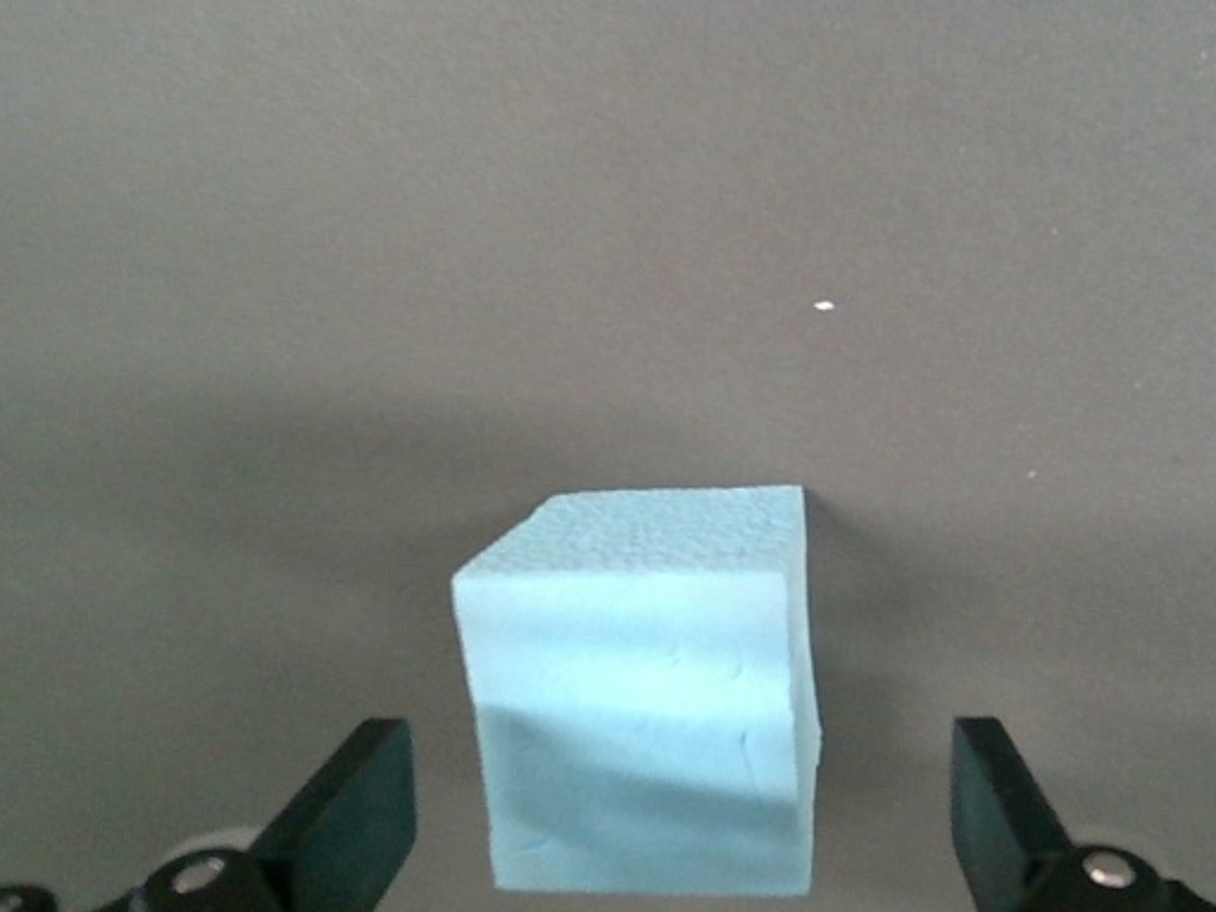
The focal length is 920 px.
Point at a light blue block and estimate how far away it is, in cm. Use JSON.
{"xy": [636, 622], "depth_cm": 15.2}
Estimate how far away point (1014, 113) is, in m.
0.190
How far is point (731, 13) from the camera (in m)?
0.192
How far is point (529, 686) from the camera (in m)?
0.156
